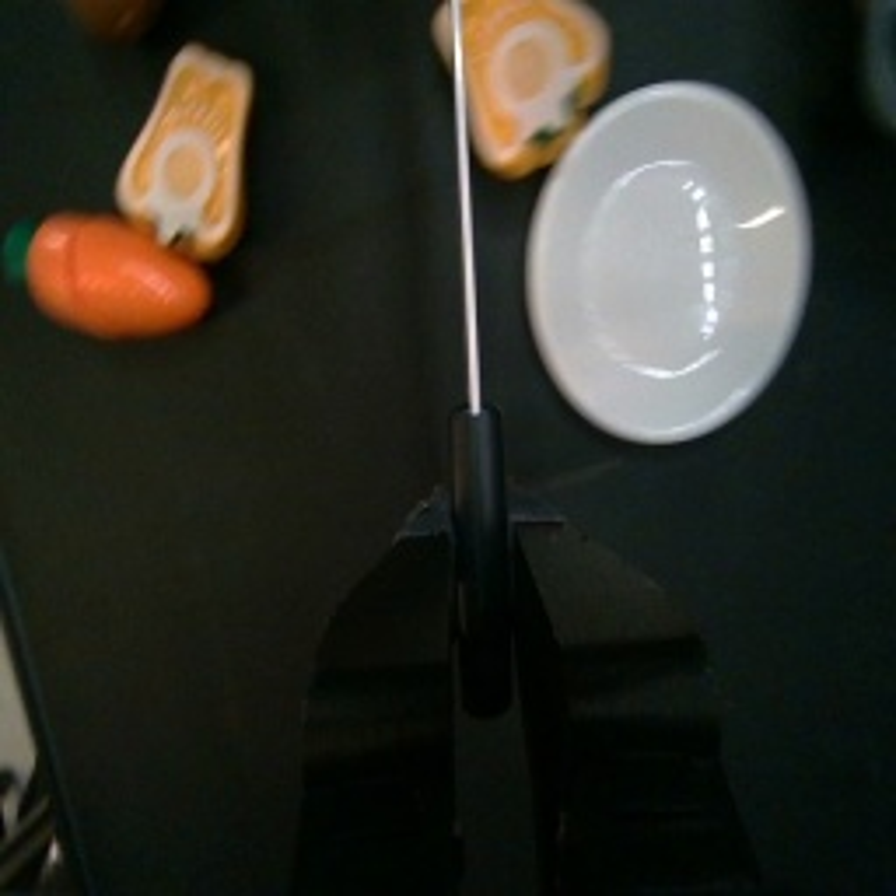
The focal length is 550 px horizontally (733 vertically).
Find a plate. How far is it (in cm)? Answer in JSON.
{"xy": [687, 264], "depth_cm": 21.4}
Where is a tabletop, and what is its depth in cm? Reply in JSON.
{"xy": [250, 530], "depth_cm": 25.6}
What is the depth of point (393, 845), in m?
0.07
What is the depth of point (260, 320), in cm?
24.6
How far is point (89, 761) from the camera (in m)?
0.28
